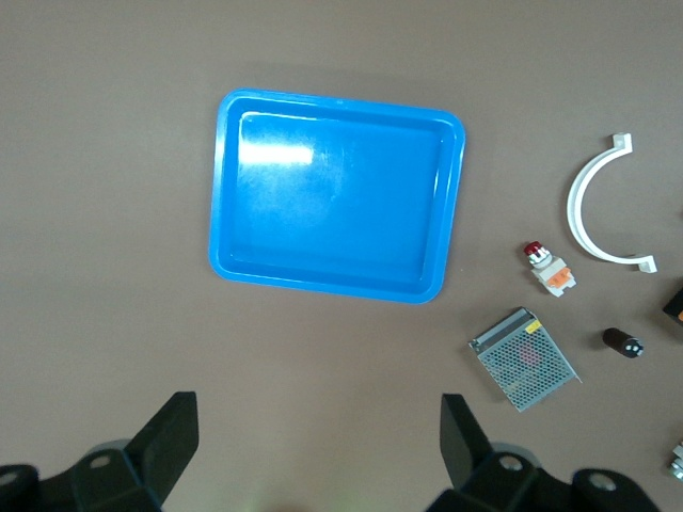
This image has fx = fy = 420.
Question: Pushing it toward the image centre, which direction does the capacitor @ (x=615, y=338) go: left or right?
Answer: Left

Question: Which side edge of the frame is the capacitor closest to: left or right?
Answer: Right

